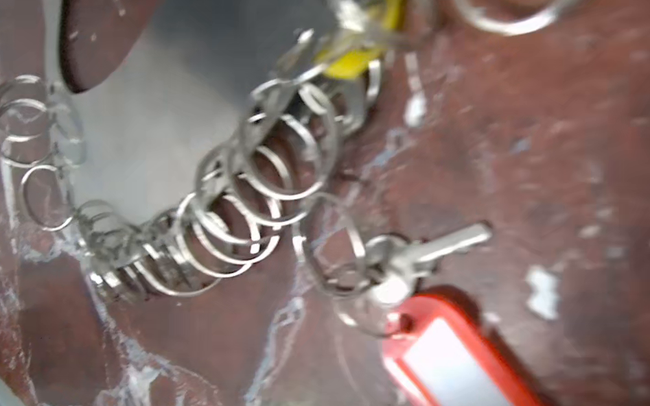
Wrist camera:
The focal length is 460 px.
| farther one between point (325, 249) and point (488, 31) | point (325, 249) |
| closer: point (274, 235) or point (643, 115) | point (643, 115) |
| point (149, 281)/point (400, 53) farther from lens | point (149, 281) |
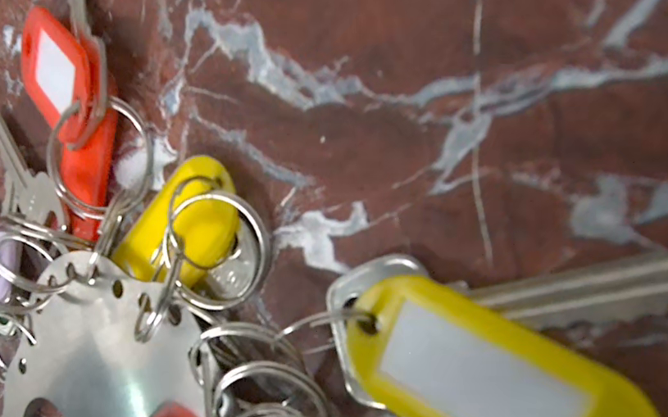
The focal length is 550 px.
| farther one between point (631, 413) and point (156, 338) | point (156, 338) |
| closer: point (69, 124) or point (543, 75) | point (543, 75) |
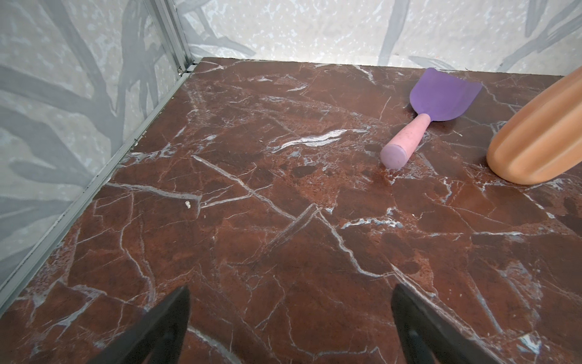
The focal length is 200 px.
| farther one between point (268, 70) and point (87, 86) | point (268, 70) |
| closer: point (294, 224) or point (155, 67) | point (294, 224) |
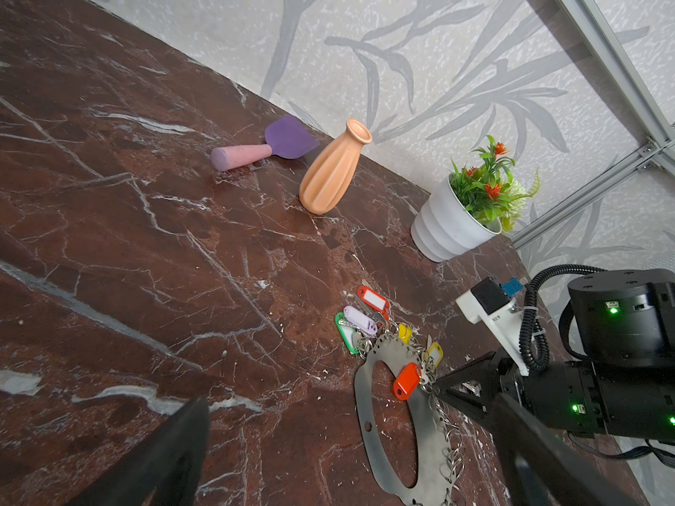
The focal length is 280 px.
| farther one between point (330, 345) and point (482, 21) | point (482, 21) |
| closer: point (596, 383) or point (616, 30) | point (596, 383) |
